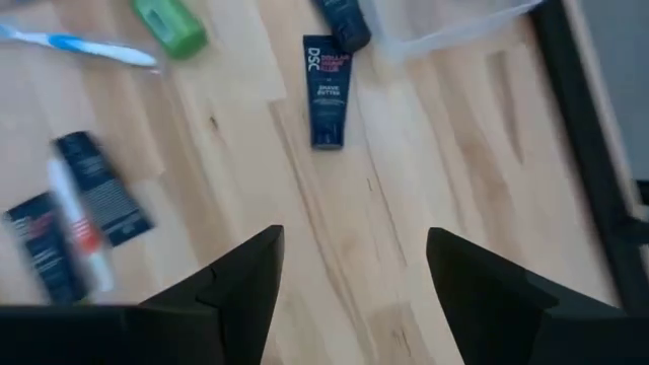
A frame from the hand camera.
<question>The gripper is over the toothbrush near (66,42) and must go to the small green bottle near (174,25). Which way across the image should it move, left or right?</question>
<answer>right</answer>
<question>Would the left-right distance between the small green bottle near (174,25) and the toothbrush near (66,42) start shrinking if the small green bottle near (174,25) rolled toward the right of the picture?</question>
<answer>no</answer>
